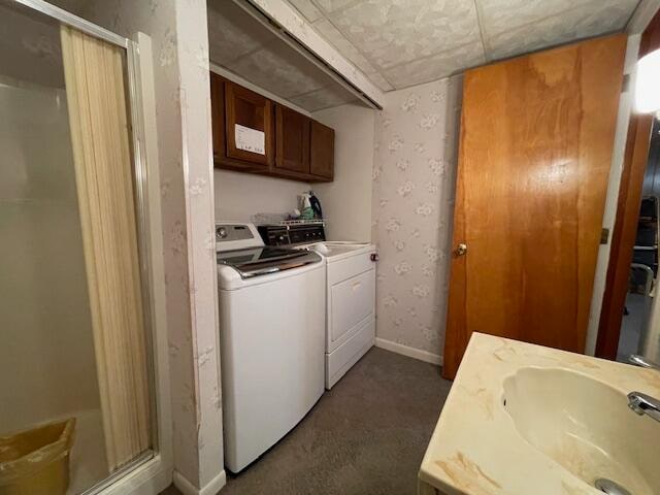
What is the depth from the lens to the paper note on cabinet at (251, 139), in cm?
155.2
